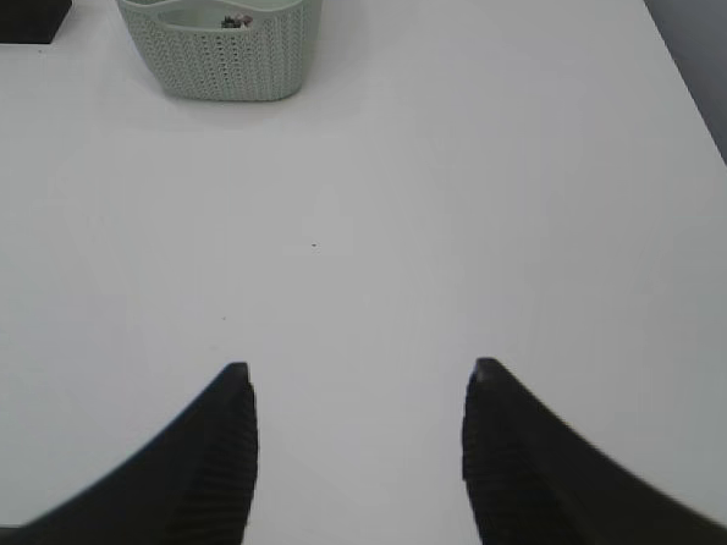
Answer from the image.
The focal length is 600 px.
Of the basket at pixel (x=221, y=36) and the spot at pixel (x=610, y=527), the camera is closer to the spot at pixel (x=610, y=527).
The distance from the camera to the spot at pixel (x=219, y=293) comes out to 15.4 inches.
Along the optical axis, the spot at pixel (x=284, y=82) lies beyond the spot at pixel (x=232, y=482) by 15.2 inches.
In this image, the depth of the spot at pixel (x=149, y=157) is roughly 18.1 inches.
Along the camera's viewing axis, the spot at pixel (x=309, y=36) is 18.6 inches out.
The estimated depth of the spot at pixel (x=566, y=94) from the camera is 20.3 inches.
